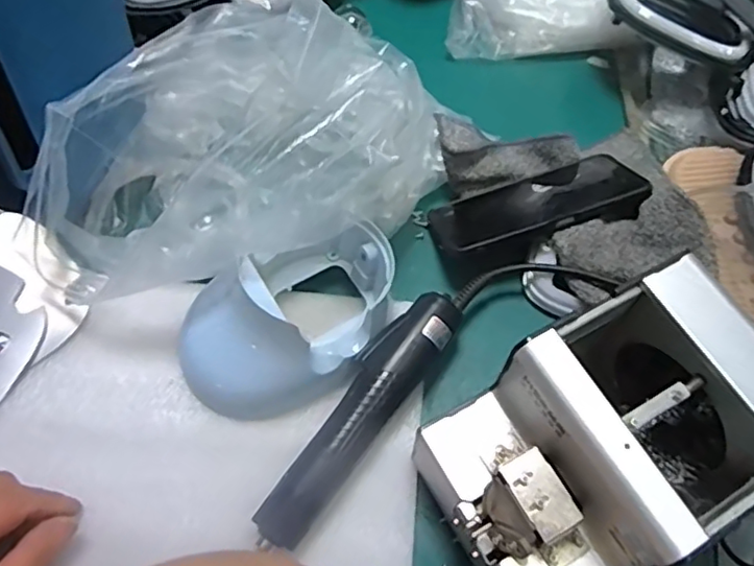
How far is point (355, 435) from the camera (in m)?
0.412
